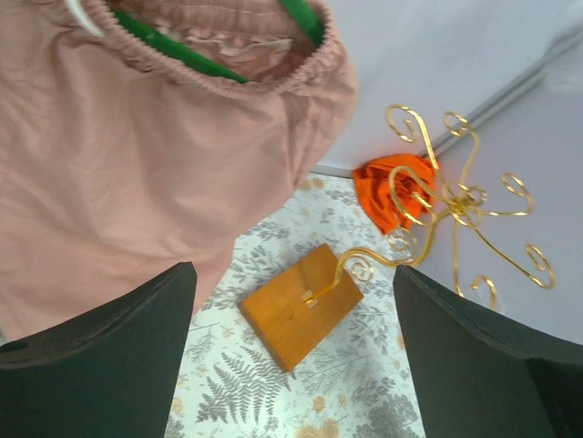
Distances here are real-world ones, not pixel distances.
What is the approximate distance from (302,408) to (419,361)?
19.15 inches

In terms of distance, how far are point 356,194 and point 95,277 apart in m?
0.56

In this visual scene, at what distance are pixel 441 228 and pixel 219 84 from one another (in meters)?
0.75

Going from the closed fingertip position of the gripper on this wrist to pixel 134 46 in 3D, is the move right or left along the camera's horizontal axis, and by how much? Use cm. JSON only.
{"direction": "left", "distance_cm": 9.2}

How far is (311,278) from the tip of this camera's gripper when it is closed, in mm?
504

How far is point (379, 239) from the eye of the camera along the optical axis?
32.46 inches

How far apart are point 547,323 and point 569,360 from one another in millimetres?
785

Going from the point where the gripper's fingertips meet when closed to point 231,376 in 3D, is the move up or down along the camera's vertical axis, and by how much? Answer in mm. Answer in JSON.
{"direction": "down", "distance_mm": 189}

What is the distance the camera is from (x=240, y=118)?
0.962 feet

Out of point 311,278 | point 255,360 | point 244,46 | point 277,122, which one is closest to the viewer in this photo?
point 244,46

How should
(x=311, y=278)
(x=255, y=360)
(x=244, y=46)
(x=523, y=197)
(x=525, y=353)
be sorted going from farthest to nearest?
1. (x=523, y=197)
2. (x=311, y=278)
3. (x=255, y=360)
4. (x=244, y=46)
5. (x=525, y=353)

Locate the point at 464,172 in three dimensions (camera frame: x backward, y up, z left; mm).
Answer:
(-833, 99, -372)

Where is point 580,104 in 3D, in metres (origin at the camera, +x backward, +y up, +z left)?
(-0.670, 0.201, -0.508)

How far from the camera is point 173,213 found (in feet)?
1.27

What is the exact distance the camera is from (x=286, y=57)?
279mm

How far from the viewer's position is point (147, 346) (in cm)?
10.5

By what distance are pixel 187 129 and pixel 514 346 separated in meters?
0.26

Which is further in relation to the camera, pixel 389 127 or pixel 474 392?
pixel 389 127

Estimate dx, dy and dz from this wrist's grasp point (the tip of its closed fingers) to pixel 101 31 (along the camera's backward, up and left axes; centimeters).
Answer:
(-7.5, 12.7, 11.0)

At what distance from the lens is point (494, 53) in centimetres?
66.4

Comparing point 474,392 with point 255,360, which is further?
point 255,360

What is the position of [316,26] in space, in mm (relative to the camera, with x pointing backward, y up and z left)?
(-255, 125, -16)

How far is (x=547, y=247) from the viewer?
70.4 cm

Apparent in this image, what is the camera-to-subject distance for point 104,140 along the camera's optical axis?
0.30 meters

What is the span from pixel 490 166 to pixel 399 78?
0.969 feet

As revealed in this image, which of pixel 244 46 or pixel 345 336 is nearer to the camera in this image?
pixel 244 46

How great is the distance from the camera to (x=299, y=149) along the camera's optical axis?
336 mm
